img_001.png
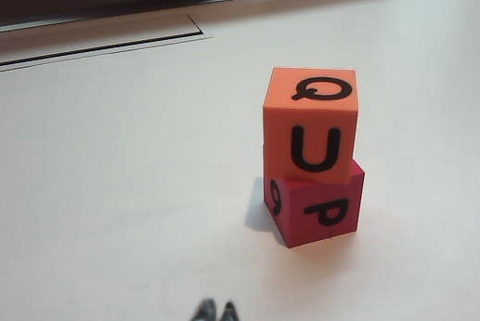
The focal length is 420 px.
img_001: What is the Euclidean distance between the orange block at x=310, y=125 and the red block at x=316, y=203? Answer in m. 0.057 m
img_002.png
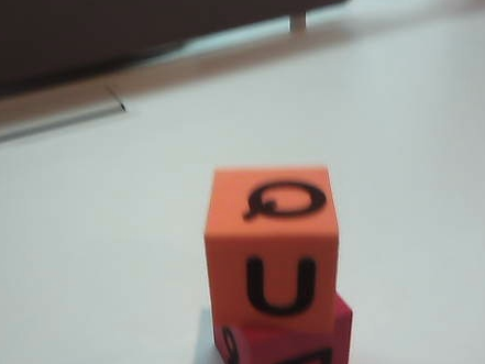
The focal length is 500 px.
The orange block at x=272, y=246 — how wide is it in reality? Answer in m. 0.051 m
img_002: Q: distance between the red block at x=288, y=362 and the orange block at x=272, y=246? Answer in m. 0.065 m
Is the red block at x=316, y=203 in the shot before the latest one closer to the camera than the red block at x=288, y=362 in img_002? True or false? false
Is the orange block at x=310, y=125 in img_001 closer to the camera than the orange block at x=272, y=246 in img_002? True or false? false
